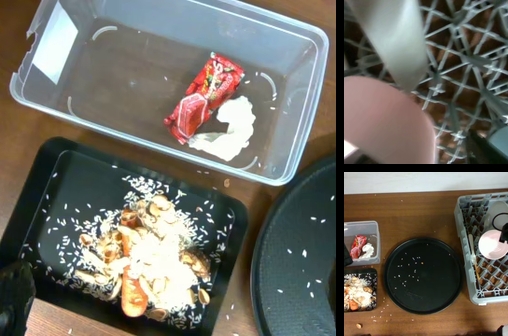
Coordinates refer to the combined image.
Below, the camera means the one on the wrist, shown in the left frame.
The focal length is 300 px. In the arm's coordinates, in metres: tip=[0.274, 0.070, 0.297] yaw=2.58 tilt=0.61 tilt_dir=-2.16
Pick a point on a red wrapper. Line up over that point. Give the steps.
Red wrapper: at (203, 91)
Where the gripper would land: (176, 230)
Error right in the picture ≈ 0.034 m
Error up in the picture ≈ 0.184 m
Picture right, in the arm's axes = (cos(yaw), sin(yaw)) = (cos(2.58), sin(2.58)) = (-0.846, 0.533)
Picture up, in the arm's axes = (-sin(yaw), cos(yaw)) = (-0.533, -0.846)
Move = error right * picture right + error up * picture up = 0.034 * (-0.846, 0.533) + 0.184 * (-0.533, -0.846) = (-0.127, -0.138) m
Goal = tip + move = (0.274, 0.070) + (-0.127, -0.138) = (0.147, -0.068) m
Distance to move = sqrt((-0.127)^2 + (-0.138)^2) = 0.188 m
Lined up before moving (within 0.02 m)? 0.188 >= 0.02, so no
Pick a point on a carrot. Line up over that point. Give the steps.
Carrot: at (132, 294)
Where the gripper would land: (176, 230)
Error right in the picture ≈ -0.053 m
Error up in the picture ≈ -0.076 m
Picture right, in the arm's axes = (cos(yaw), sin(yaw)) = (cos(2.58), sin(2.58)) = (-0.846, 0.533)
Picture up, in the arm's axes = (-sin(yaw), cos(yaw)) = (-0.533, -0.846)
Move = error right * picture right + error up * picture up = -0.053 * (-0.846, 0.533) + (-0.076) * (-0.533, -0.846) = (0.085, 0.036) m
Goal = tip + move = (0.274, 0.070) + (0.085, 0.036) = (0.359, 0.106) m
Distance to move = sqrt(0.085^2 + 0.036^2) = 0.092 m
Lined up before moving (within 0.02 m)? 0.092 >= 0.02, so no
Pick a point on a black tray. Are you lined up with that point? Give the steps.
Black tray: at (32, 224)
Where the gripper would land: (176, 230)
Error right in the picture ≈ -0.187 m
Error up in the picture ≈ 0.005 m
Picture right, in the arm's axes = (cos(yaw), sin(yaw)) = (cos(2.58), sin(2.58)) = (-0.846, 0.533)
Picture up, in the arm's axes = (-sin(yaw), cos(yaw)) = (-0.533, -0.846)
Move = error right * picture right + error up * picture up = -0.187 * (-0.846, 0.533) + 0.005 * (-0.533, -0.846) = (0.156, -0.104) m
Goal = tip + move = (0.274, 0.070) + (0.156, -0.104) = (0.430, -0.034) m
Distance to move = sqrt(0.156^2 + (-0.104)^2) = 0.187 m
Lined up (within 0.02 m)? 0.187 >= 0.02, so no
